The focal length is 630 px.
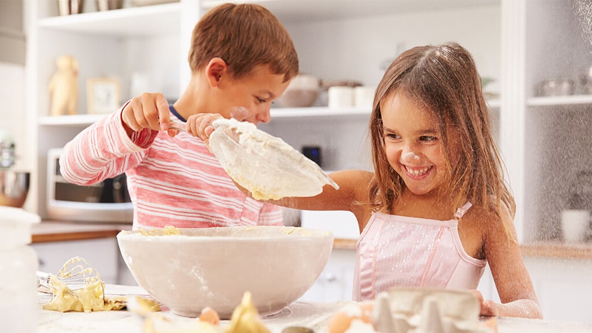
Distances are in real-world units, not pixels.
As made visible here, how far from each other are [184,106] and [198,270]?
1.87 feet

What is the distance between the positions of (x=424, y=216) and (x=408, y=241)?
43 mm

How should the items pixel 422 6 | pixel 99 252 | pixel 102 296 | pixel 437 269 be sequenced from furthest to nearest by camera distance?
pixel 99 252, pixel 422 6, pixel 437 269, pixel 102 296

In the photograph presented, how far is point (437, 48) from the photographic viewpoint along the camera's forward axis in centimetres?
86

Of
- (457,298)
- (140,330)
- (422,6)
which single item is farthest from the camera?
(422,6)

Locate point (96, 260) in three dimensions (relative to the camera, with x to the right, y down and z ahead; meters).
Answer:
(-0.58, 0.27, 1.81)

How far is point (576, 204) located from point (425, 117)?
10.6 inches

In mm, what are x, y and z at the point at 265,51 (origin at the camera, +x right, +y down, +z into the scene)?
(-50, -187, 1023)

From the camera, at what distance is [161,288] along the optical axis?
1.79ft

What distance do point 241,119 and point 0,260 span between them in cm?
60

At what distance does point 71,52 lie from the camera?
2162 mm

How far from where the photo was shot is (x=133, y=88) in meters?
2.13

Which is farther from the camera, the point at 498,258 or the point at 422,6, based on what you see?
the point at 422,6

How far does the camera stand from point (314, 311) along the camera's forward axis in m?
0.60

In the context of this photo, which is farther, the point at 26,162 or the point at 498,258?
the point at 26,162

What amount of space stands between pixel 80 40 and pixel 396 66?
1.62m

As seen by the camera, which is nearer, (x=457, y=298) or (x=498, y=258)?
(x=457, y=298)

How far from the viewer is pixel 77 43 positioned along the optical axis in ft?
7.14

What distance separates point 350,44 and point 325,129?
16 centimetres

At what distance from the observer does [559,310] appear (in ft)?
2.87

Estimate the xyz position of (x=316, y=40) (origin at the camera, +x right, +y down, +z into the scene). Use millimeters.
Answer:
(36, -223, 1109)

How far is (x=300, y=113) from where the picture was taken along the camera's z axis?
3.74 feet

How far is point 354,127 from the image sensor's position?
0.99m
